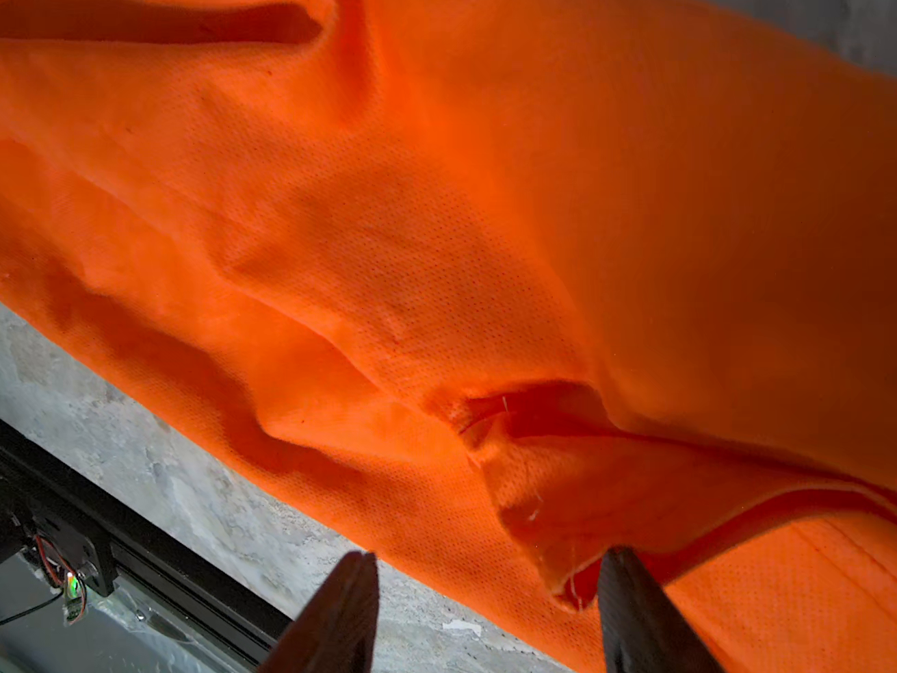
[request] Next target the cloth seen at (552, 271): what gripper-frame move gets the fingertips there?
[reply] right 0.02 metres, up 0.05 metres, forward 0.04 metres
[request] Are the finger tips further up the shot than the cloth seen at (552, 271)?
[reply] no
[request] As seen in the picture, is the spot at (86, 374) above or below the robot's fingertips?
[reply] above
